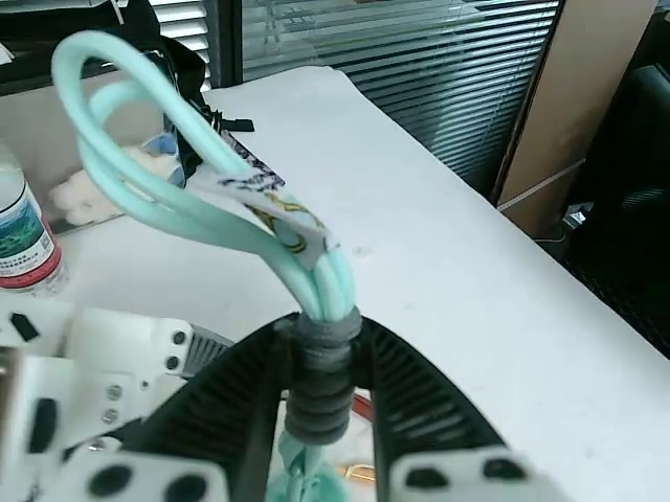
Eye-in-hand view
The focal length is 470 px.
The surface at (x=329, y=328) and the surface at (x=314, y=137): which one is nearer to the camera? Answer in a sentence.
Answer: That's the surface at (x=329, y=328).
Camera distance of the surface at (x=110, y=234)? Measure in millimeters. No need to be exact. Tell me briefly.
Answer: Roughly 501 millimetres from the viewpoint.
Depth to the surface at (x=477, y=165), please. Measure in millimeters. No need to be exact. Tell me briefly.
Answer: 1289 millimetres from the camera.
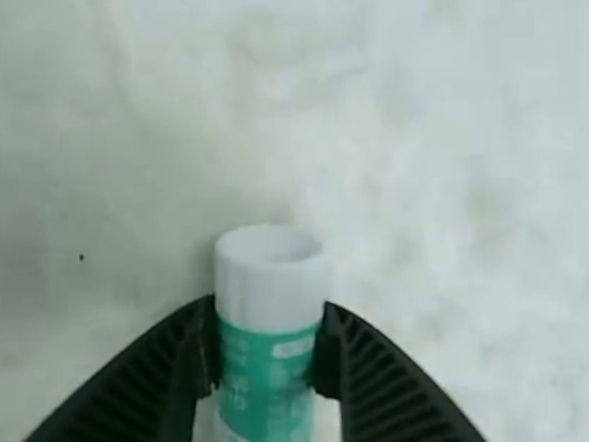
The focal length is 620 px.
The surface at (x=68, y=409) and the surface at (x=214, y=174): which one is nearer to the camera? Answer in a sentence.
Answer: That's the surface at (x=68, y=409).
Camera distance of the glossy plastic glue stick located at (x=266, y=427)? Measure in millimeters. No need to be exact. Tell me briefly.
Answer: Roughly 126 millimetres from the viewpoint.
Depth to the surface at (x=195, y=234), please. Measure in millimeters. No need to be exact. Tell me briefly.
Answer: 130 millimetres from the camera.
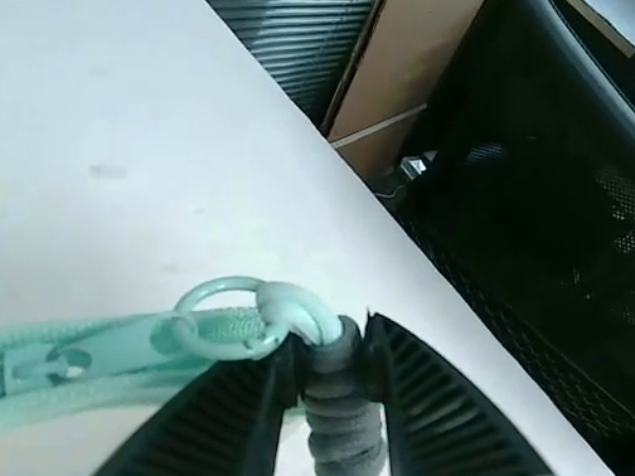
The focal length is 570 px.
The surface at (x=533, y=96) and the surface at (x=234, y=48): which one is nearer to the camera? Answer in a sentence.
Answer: That's the surface at (x=533, y=96).
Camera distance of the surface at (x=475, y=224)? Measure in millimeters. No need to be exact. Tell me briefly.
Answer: Roughly 558 millimetres from the viewpoint.
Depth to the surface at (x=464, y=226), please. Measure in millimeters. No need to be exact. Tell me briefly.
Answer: 570 millimetres from the camera.
